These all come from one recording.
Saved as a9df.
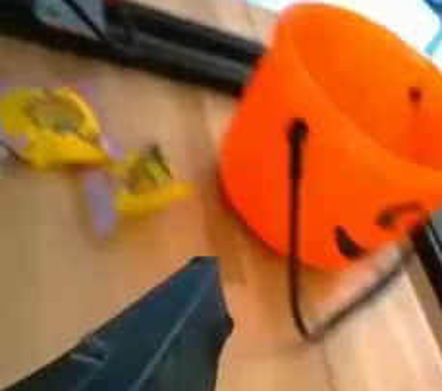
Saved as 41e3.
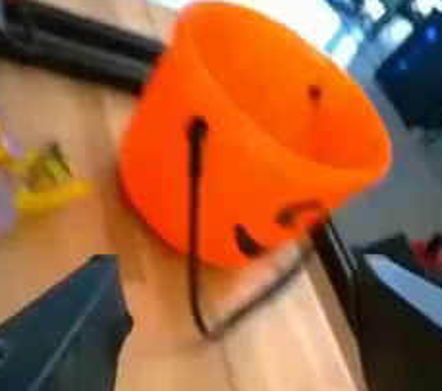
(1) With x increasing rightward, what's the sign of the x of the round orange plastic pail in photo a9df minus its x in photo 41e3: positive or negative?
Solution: Positive.
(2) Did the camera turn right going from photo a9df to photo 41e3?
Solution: Yes.
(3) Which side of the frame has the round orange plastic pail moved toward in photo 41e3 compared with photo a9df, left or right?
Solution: Left.
